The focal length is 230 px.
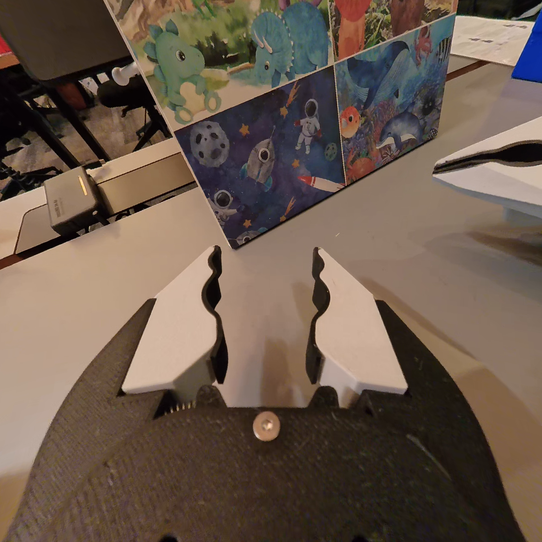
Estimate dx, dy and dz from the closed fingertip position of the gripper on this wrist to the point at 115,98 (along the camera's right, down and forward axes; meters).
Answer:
(-1.006, -1.097, 1.314)

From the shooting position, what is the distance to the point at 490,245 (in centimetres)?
19.6

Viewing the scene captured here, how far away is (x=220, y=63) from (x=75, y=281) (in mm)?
247

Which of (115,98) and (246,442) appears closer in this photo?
(246,442)

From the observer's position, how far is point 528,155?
4.92 inches

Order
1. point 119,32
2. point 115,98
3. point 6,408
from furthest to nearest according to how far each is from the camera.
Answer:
point 115,98 > point 6,408 > point 119,32

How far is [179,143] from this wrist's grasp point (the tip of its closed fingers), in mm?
107

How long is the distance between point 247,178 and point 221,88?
0.213ft

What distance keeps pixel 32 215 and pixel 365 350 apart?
0.47 m

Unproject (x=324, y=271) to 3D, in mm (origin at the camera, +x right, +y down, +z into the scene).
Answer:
(26, 0, 109)

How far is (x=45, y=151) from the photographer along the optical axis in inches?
89.84

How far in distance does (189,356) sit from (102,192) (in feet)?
1.24

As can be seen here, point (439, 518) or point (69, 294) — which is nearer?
point (439, 518)

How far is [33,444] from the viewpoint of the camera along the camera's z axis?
0.16 meters

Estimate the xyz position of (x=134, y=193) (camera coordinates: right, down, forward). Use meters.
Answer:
(-0.195, -0.111, 0.324)

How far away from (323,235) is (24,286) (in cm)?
32.8

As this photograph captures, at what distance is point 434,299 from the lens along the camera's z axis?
0.18 m

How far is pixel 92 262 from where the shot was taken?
255 mm

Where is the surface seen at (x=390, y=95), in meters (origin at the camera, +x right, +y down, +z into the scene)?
(0.124, -0.181, 0.234)

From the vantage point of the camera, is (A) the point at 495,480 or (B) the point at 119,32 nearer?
(A) the point at 495,480

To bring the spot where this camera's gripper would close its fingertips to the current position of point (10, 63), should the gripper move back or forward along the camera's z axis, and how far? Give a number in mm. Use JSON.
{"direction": "forward", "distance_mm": 749}

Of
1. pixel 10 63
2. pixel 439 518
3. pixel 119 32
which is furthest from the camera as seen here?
pixel 10 63

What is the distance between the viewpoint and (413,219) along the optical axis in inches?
8.82

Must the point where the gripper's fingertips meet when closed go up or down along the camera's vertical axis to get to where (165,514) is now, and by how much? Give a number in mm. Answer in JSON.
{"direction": "down", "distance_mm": 56}

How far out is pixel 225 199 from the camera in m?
0.20

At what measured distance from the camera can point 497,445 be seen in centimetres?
12.5

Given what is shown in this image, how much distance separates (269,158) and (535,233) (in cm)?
23.9
